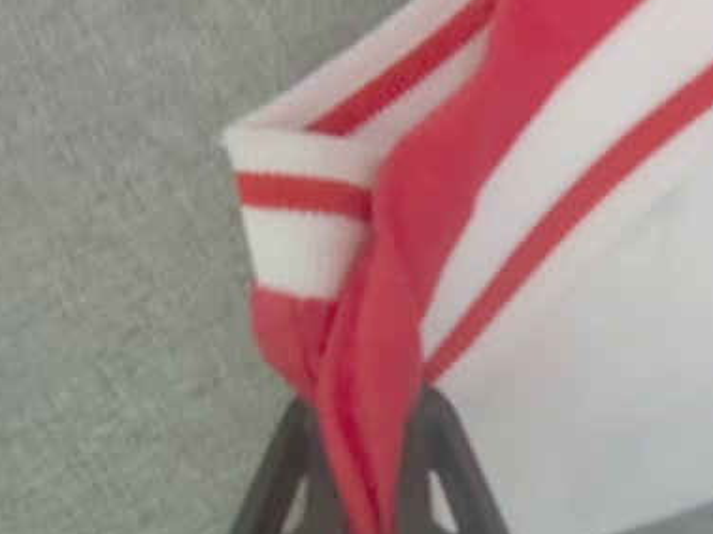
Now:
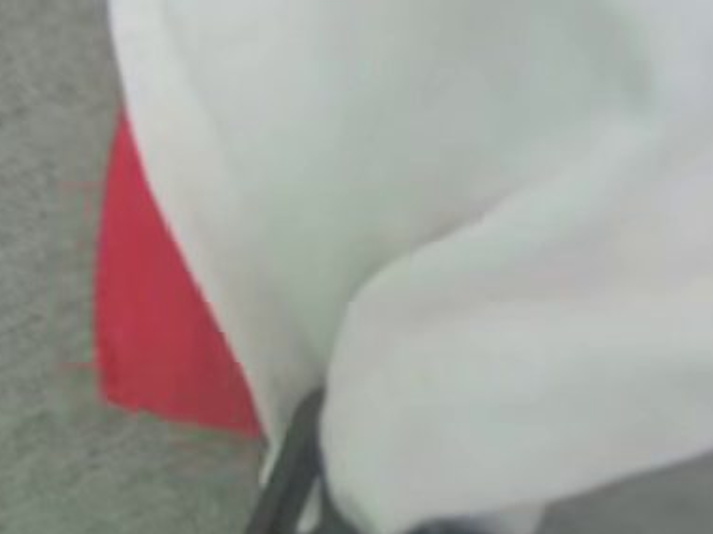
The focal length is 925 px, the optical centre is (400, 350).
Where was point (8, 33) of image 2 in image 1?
[203, 328]
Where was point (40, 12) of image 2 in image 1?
[225, 312]
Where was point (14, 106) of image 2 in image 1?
[212, 379]
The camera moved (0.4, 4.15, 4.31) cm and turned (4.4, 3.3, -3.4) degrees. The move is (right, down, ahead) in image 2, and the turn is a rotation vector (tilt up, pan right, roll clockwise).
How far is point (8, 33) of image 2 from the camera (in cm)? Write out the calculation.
Match in image 1: (203, 328)
Lens distortion: small
Without the rotation = (203, 328) rotated by (-4.4, -3.3, 3.4) degrees = (146, 386)
Parallax in y = 386 - 33 = 353 px
Pixels from centre = 386 - 350 = 36 px
Depth = (focal length · move down - pixels from centre · move ahead) / parallax = (925 · 4.15 - 36 · 4.31) / 353 = (3838.75 - 155.16) / 353 = 3683.59 / 353 = 10.4 cm
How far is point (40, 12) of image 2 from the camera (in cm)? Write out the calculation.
Match in image 1: (225, 312)
Lens distortion: small
Without the rotation = (225, 312) rotated by (-4.4, -3.3, 3.4) degrees = (170, 371)
Parallax in y = 371 - 12 = 359 px
Pixels from centre = 371 - 350 = 21 px
Depth = (focal length · move down - pixels from centre · move ahead) / parallax = (925 · 4.15 - 21 · 4.31) / 359 = (3838.75 - 90.51) / 359 = 3748.24 / 359 = 10.4 cm
